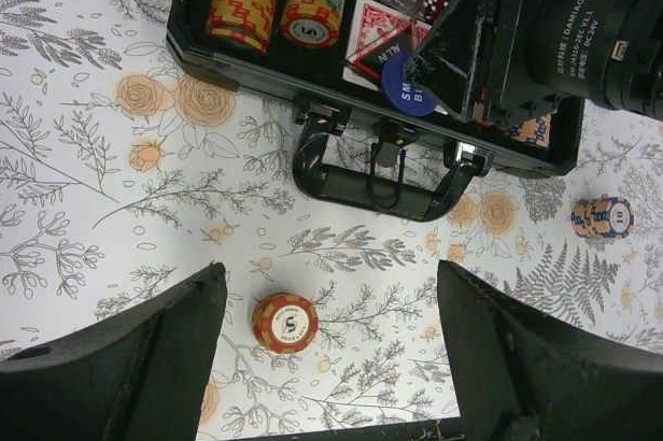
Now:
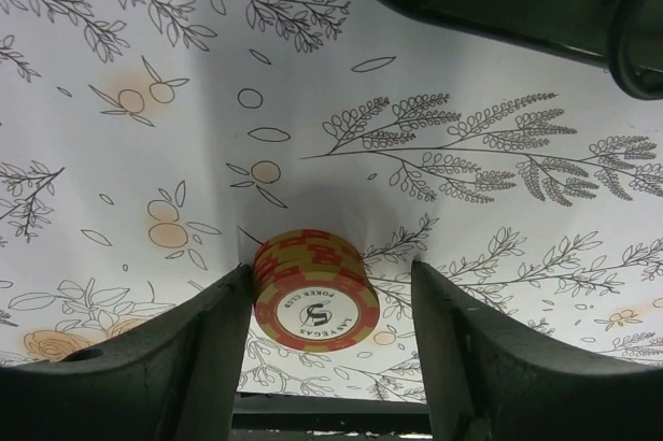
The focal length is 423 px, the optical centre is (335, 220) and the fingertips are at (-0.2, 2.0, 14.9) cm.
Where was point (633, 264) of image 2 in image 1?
[420, 298]
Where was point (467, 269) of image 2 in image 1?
[354, 309]
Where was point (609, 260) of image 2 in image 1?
[410, 297]
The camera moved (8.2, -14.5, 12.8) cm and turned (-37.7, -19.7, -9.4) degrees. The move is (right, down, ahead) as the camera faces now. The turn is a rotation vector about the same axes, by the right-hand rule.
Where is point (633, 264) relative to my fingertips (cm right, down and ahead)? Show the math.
Same point in image 1: (420, 298)
Lens distortion: small
Without the rotation = (420, 298) rotated by (37.7, 19.7, 9.4) degrees = (622, 22)
Disparity in y = 22 - 264 = -242 px
Pixels from centre = 22 - 220 = -198 px
Depth = (focal length * move down - pixels from centre * move ahead) / disparity = (423 * (-14.5) - (-198) * 12.8) / (-242) = (-6133.5 - (-2534.4)) / (-242) = -3599.1 / (-242) = 14.9 cm
Right of the camera = (x - centre x) * depth / focal length = (633 - 335) * 14.9 / 423 = 10.5 cm
Down from the camera = (y - centre y) * depth / focal length = (264 - 220) * 14.9 / 423 = 1.5 cm
From the fingertips = (right, down, depth) - fingertips = (10.5, 1.5, 14.9) - (-0.2, 2.0, 14.9) = (10.7, -0.5, 0.0) cm
Would the fingertips close on that exact spot? no
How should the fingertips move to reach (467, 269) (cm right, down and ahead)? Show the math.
Same point in image 1: (354, 309)
Lens distortion: small
Without the rotation = (354, 309) rotated by (37.7, 19.7, 9.4) degrees = (531, 26)
Disparity in y = 26 - 269 = -243 px
Pixels from centre = 26 - 220 = -194 px
Depth = (focal length * move down - pixels from centre * move ahead) / disparity = (423 * (-14.5) - (-194) * 12.8) / (-243) = (-6133.5 - (-2483.2)) / (-243) = -3650.3 / (-243) = 15.0 cm
Right of the camera = (x - centre x) * depth / focal length = (467 - 335) * 15.0 / 423 = 4.7 cm
Down from the camera = (y - centre y) * depth / focal length = (269 - 220) * 15.0 / 423 = 1.7 cm
From the fingertips = (right, down, depth) - fingertips = (4.7, 1.7, 15.0) - (-0.2, 2.0, 14.9) = (4.9, -0.3, 0.1) cm
Would the fingertips close on that exact spot? maybe
